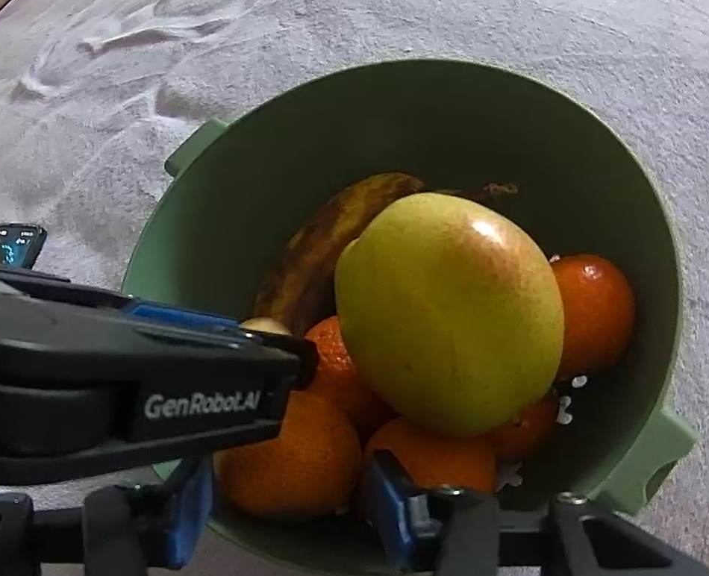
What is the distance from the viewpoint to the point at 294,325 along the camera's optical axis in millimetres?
230

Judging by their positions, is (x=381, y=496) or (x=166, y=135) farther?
(x=166, y=135)

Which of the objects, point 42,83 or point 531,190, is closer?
point 531,190

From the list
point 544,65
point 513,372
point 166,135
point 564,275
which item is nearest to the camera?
point 513,372

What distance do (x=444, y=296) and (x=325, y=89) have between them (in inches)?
5.34

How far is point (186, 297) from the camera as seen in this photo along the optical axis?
0.759 feet

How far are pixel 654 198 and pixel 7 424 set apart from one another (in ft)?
0.582

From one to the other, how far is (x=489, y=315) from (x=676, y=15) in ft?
1.073

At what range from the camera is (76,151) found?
392 millimetres

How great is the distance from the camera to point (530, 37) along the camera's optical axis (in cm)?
32.3

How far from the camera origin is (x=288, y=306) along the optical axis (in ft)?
0.764

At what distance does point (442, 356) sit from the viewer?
139 mm

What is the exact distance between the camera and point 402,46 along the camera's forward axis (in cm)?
34.5

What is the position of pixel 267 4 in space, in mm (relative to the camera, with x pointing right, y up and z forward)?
(-67, 240, 425)

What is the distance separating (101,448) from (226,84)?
1.152ft

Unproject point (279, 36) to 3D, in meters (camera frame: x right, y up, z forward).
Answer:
(-0.052, 0.191, 0.391)

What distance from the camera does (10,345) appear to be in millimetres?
57

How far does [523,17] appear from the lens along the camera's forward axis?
336 millimetres

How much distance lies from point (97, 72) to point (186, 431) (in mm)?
478

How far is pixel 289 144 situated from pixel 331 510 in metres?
0.161

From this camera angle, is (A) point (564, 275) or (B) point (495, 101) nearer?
(A) point (564, 275)

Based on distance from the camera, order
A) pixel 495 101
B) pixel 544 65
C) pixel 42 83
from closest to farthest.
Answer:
pixel 495 101
pixel 544 65
pixel 42 83

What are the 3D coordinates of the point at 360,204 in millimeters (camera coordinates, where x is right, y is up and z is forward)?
(3, 37, 245)
